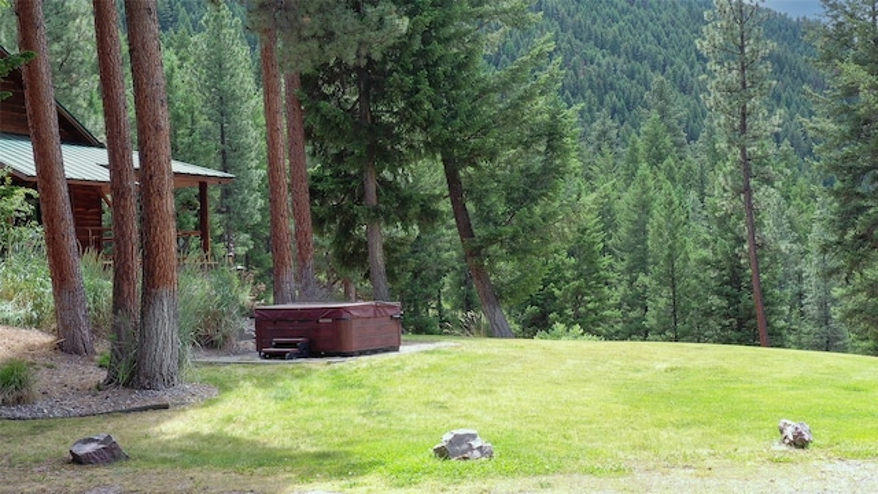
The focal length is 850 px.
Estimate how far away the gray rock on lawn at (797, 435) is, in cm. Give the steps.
Edges: (779, 434), (812, 434)
Actual span ≈ 27.2 cm
Apparent span = 812 - 779 = 33 px
Distance from the camera = focal length · actual span / apparent span = 850 · 27.2 / 33 = 700.6 cm
